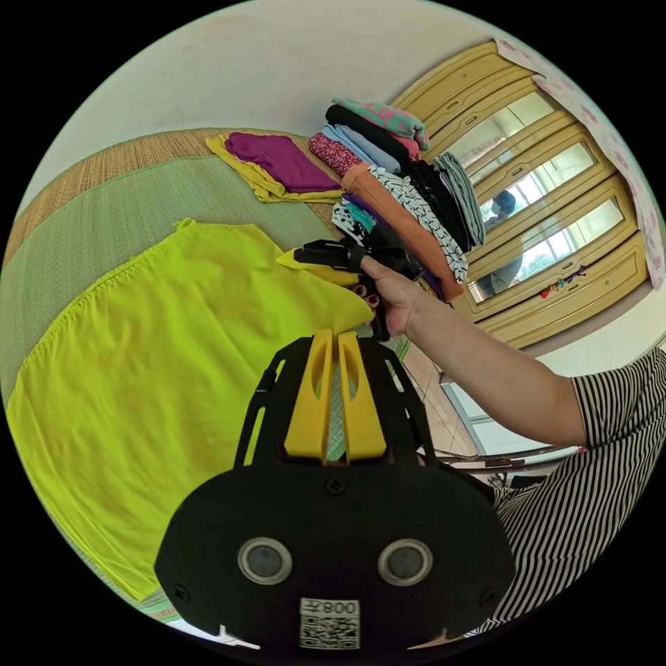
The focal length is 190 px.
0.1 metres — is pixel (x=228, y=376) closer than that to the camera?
No
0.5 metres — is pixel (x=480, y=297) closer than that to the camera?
No
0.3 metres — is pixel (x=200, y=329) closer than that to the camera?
Yes
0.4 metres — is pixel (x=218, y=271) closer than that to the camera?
Yes
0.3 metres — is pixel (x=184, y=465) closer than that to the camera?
Yes
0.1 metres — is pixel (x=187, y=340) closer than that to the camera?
No
